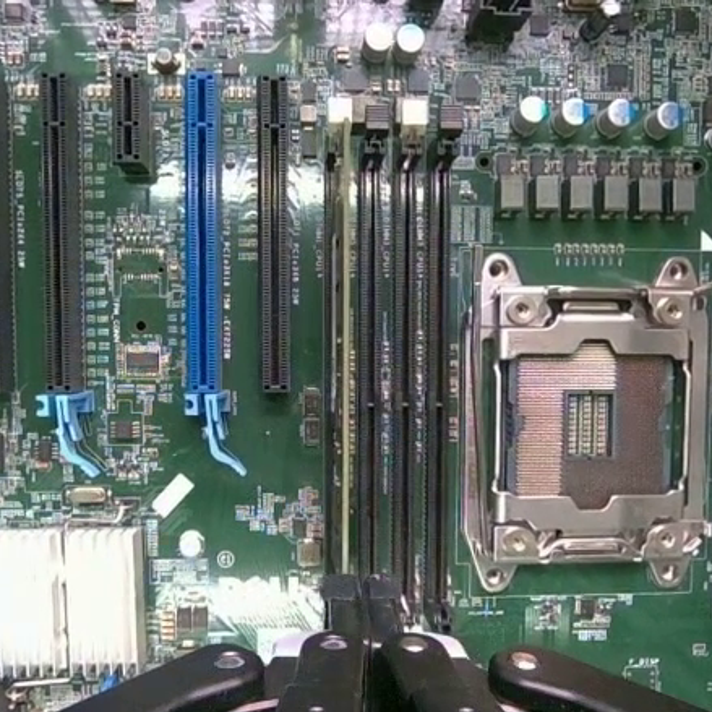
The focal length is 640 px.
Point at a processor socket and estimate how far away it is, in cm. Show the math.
Position in the image: (586, 380)
Endpoints: (585, 289), (585, 561)
Size in pixels = 561 - 289 = 272 px
Physical size ≈ 8.2 cm
Depth = focal length * physical size / size in pixels = 640 * 8.2 / 272 = 19.3 cm
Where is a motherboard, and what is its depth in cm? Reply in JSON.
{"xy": [318, 291], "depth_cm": 19.0}
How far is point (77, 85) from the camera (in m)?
0.185
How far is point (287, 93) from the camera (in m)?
0.187
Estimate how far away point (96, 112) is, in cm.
18.5
